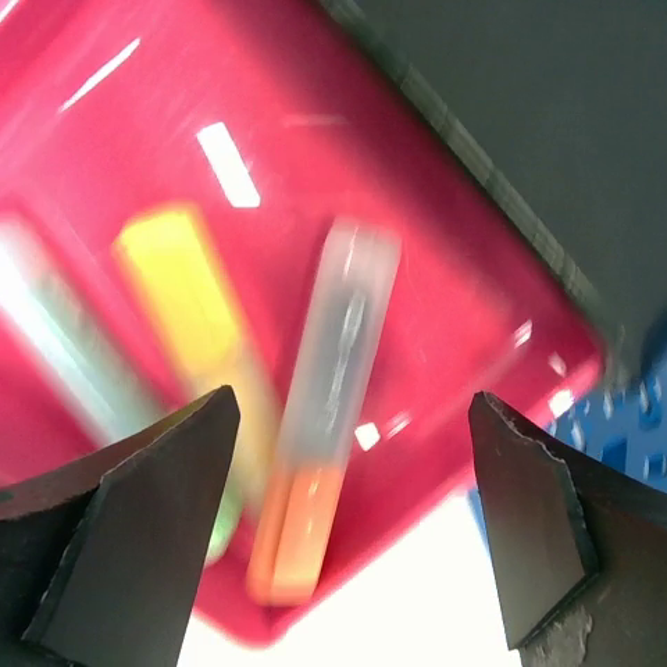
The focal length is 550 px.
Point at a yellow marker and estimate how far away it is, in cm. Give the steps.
Position in the image: (167, 257)
Edges: (180, 373), (249, 341)
Size in the image = √((249 − 180)² + (373 − 341)²) = 76 px
Real size ≈ 2.3 cm
Distance = focal length × real size ÷ size in the image = 550 × 2.3 ÷ 76 = 16.6 cm
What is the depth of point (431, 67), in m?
0.12
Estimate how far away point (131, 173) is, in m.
0.16
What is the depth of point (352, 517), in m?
0.19
